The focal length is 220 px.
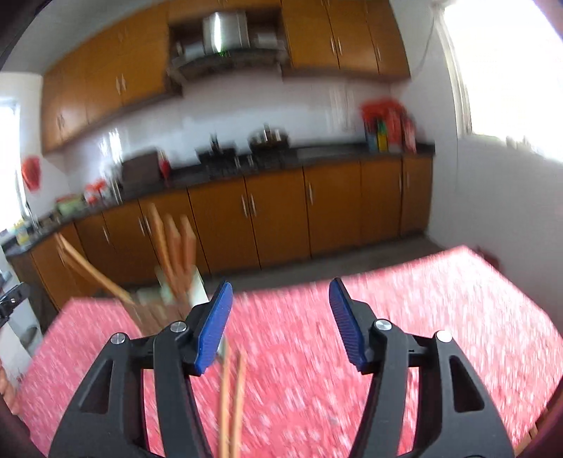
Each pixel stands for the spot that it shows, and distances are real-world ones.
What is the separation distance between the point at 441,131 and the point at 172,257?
190.4 centimetres

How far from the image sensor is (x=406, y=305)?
35.4cm

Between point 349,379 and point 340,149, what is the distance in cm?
188.2

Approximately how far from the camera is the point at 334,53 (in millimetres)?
1209

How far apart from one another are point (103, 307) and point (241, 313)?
1.315 feet

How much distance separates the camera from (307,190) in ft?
4.539

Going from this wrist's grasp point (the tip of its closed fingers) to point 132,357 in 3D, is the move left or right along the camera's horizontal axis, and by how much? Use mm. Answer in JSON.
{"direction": "left", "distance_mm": 57}

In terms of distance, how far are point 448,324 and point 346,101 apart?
1.973 m

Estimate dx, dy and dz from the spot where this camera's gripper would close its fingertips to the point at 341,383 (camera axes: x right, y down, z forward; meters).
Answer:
(0.084, 0.180, 0.110)

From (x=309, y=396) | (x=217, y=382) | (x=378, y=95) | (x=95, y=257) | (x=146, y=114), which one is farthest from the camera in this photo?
(x=378, y=95)

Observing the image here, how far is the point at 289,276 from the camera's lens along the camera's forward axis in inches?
59.05

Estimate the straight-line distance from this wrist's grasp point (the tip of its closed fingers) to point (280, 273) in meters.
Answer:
1.449

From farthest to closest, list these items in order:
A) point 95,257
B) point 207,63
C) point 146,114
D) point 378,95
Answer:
point 378,95
point 146,114
point 95,257
point 207,63

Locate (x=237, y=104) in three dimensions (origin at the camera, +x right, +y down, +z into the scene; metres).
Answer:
(-0.363, -1.049, 1.590)

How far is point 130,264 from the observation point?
1383mm

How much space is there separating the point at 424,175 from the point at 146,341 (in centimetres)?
191.6

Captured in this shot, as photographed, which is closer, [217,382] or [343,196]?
[217,382]

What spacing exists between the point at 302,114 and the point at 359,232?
110.3cm

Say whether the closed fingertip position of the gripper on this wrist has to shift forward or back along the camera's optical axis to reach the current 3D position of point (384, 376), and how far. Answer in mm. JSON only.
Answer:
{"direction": "back", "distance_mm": 79}

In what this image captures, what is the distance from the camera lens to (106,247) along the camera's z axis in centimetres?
129.7

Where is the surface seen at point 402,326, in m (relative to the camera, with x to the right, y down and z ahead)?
(0.213, 0.170, 0.311)

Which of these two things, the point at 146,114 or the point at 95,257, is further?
the point at 146,114

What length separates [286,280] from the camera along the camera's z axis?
1.467m

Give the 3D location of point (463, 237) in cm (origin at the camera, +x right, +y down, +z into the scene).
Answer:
(141.3, 6.6, 123.6)

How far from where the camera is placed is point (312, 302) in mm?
409

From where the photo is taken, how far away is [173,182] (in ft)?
4.623

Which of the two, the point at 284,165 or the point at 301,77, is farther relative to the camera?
the point at 301,77
